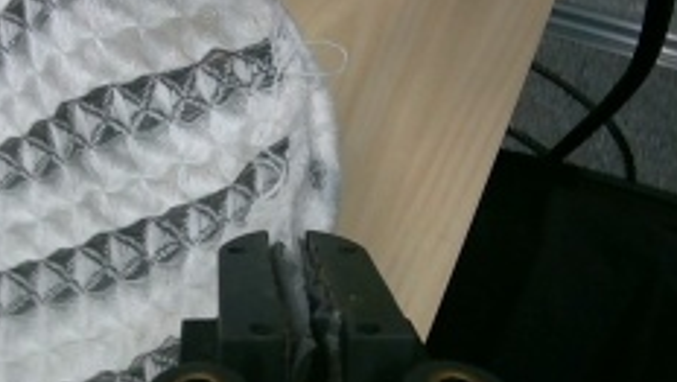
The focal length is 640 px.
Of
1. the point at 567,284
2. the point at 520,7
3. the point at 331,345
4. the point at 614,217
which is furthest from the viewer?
the point at 614,217

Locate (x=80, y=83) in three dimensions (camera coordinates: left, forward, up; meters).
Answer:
(0.068, 0.162, 0.029)

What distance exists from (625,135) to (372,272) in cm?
118.4

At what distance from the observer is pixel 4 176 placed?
6.44 inches

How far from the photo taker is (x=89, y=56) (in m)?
0.161

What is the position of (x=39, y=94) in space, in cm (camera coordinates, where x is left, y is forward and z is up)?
(8.2, 16.5, 2.7)

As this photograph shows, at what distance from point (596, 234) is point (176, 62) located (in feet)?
0.685

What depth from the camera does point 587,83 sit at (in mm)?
1231

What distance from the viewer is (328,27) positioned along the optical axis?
0.745ft

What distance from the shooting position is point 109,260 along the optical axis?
0.493ft

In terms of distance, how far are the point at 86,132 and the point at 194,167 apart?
0.033 meters

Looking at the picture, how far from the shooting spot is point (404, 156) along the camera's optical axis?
196 mm

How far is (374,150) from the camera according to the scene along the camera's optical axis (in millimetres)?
196

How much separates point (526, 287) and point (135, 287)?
0.181 metres

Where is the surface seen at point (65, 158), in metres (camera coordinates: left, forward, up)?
(0.073, 0.161, 0.009)

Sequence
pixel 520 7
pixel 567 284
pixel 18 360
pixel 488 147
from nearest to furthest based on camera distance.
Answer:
pixel 18 360
pixel 488 147
pixel 520 7
pixel 567 284

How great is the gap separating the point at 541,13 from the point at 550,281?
0.354 ft

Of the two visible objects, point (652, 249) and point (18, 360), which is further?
point (652, 249)

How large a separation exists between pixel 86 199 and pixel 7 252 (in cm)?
2.6

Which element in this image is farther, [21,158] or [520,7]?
[520,7]

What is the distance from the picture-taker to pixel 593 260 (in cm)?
28.5

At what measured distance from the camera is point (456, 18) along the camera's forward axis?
0.234 metres

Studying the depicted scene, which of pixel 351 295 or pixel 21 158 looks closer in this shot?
pixel 351 295
